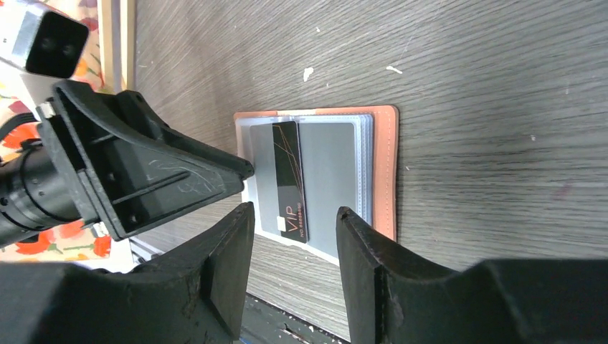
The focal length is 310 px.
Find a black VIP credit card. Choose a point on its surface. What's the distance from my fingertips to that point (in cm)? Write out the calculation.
Where the fingertips would meet: at (293, 213), depth ≈ 14.9 cm
Black VIP credit card: at (287, 164), depth ≈ 21.7 cm
Forward = object depth - fingertip depth = 21.7 - 14.9 = 6.8 cm
Right of the fingertips ≈ -0.6 cm
Down from the fingertips ≈ -2.6 cm
Distance = √(forward² + right² + down²) = √(6.8² + (-0.6)² + (-2.6)²) = 7.3 cm
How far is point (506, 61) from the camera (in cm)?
12.2
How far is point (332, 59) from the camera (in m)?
0.19
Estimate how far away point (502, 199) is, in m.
0.13
